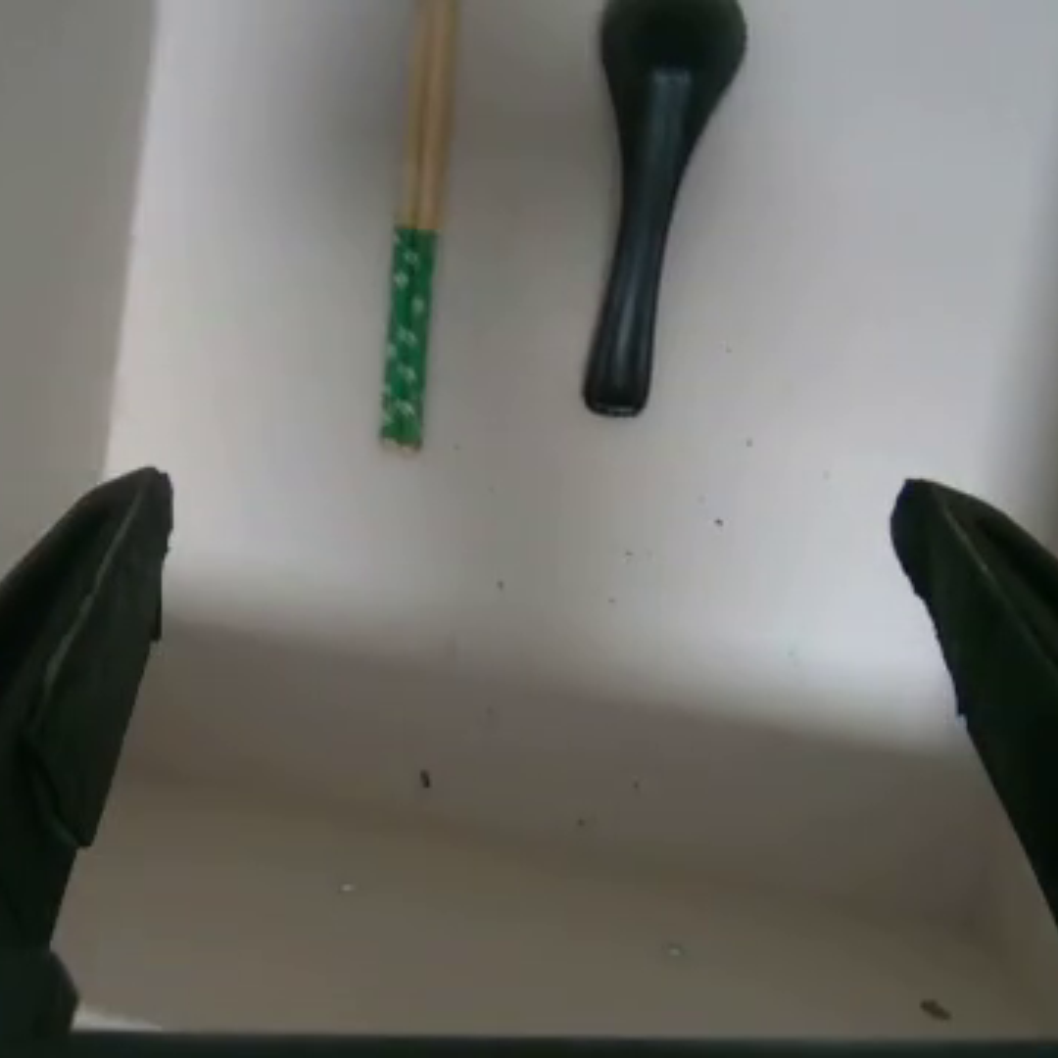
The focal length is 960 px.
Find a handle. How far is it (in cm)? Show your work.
Position in the image: (621, 368)
Edges: (612, 416), (667, 67)
Size in the image = sqrt((667 - 612)^2 + (416 - 67)^2) = 353 px
Actual size ≈ 10.9 cm
Distance = focal length * actual size / size in the image = 960 * 10.9 / 353 = 29.6 cm
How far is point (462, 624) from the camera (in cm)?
34.2
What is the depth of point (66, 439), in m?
0.312
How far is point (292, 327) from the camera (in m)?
0.333
